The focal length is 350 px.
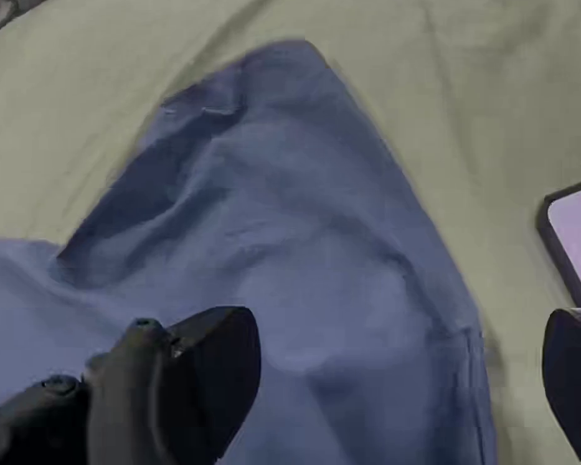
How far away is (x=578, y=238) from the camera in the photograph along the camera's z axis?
13.3cm

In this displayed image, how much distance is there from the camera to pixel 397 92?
217mm

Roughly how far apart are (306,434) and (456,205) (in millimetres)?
134

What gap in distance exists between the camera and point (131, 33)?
39.6 cm

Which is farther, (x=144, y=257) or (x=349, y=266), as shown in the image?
(x=144, y=257)

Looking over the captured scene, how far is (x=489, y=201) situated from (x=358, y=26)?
198mm

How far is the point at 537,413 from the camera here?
0.118 m

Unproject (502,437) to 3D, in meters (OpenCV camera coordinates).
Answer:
(0.079, 0.094, 0.120)

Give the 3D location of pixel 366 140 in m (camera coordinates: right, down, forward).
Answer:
(0.042, -0.052, 0.193)

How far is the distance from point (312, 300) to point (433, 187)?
3.46 inches

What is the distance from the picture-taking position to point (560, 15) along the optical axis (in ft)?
0.675

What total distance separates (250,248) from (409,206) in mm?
86

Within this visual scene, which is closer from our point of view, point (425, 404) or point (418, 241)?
point (425, 404)

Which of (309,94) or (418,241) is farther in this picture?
(309,94)

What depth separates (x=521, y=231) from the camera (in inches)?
5.99

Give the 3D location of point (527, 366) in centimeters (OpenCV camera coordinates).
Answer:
(9.7, 6.6, 12.7)

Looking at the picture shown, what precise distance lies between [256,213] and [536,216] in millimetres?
152

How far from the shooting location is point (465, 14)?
0.238 meters

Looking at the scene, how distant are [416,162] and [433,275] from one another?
7.3cm

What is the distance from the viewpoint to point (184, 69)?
0.304 metres

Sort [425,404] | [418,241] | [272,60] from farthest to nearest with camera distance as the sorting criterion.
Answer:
[272,60], [418,241], [425,404]

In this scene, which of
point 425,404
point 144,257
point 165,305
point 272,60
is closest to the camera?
point 425,404

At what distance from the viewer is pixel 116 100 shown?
0.315 meters
